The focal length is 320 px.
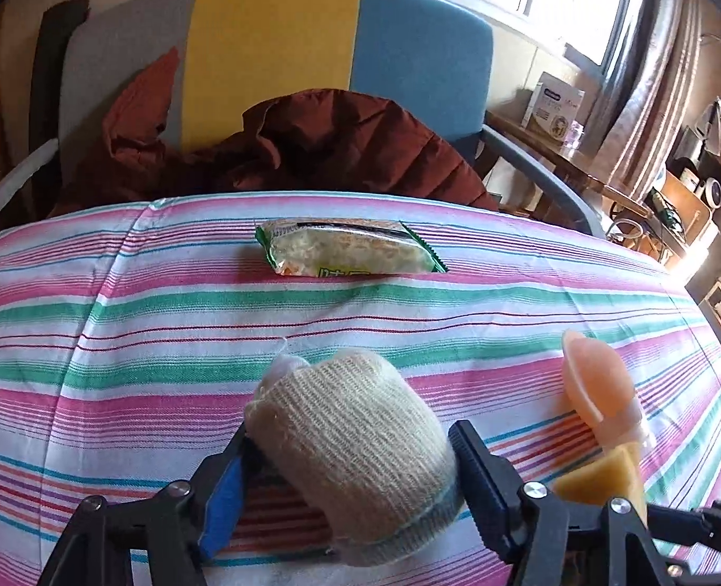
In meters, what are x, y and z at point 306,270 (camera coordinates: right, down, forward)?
(-0.031, -0.013, 0.183)

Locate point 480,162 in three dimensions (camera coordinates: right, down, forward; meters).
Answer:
(0.455, -0.511, 1.111)

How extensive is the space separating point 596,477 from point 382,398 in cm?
10.1

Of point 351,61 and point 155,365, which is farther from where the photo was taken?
point 351,61

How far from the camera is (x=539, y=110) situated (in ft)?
2.761

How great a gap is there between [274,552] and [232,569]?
1.8cm

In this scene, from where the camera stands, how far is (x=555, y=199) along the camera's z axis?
0.565m

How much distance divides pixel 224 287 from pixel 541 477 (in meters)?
0.198

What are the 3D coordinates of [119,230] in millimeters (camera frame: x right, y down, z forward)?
(-184, -56, 196)

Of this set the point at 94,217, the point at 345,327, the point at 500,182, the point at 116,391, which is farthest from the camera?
the point at 500,182

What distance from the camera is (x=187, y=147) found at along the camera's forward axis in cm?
62.5

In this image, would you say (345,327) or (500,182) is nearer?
(345,327)

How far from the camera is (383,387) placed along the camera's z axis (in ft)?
0.319

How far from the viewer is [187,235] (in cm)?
20.1

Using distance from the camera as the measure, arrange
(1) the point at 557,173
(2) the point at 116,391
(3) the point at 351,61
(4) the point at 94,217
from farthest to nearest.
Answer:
(1) the point at 557,173 > (3) the point at 351,61 > (4) the point at 94,217 > (2) the point at 116,391

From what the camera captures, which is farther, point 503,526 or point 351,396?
point 351,396

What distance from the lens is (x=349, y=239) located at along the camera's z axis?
0.178 metres

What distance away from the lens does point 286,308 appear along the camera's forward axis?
0.554 ft

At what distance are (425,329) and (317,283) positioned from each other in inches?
2.67

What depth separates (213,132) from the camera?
0.626m

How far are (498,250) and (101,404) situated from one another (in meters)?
0.299

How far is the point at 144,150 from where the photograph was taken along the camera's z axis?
1.285ft

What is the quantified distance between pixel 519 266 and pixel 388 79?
0.626 meters
